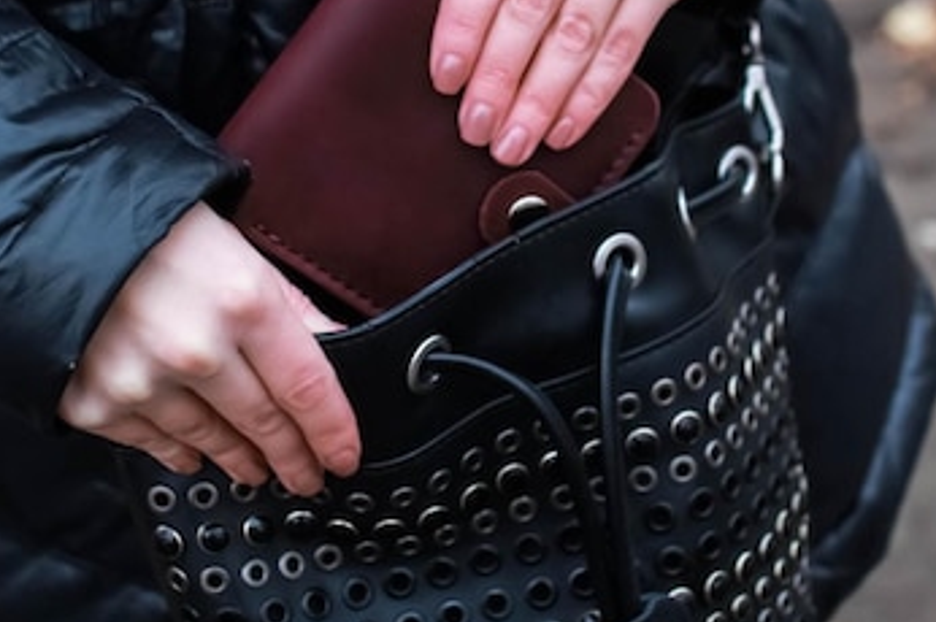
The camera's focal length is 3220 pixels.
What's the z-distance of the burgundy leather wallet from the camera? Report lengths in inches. 38.4 inches.
